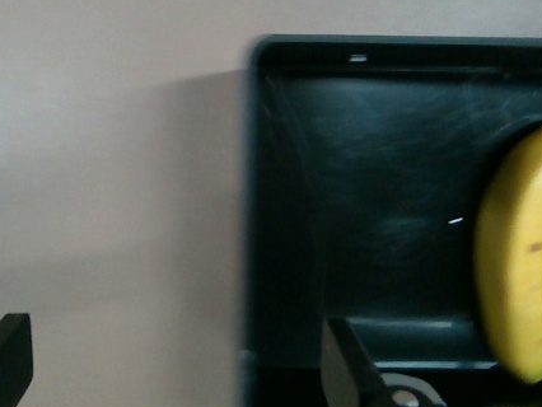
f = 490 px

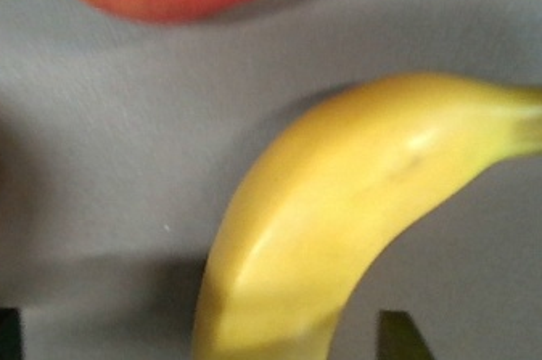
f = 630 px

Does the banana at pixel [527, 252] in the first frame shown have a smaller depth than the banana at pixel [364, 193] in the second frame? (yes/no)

No.

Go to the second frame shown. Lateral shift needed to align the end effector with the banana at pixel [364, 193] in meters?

Right: 0.040 meters.

